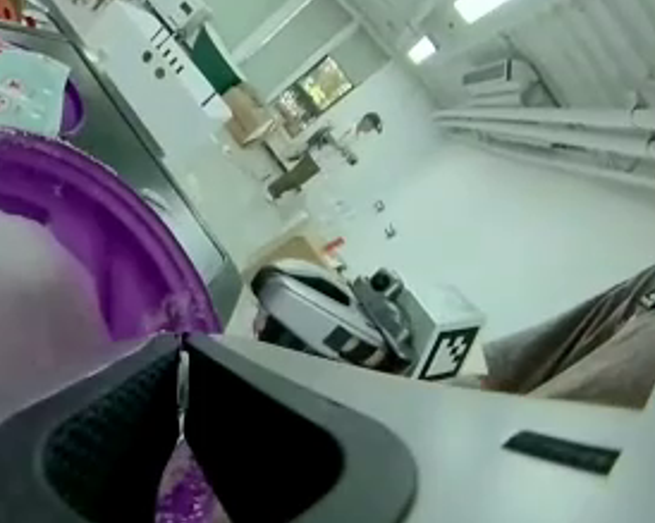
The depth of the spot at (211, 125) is 100.9 inches.
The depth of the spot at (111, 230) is 6.2 inches.
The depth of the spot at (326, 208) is 179.6 inches.
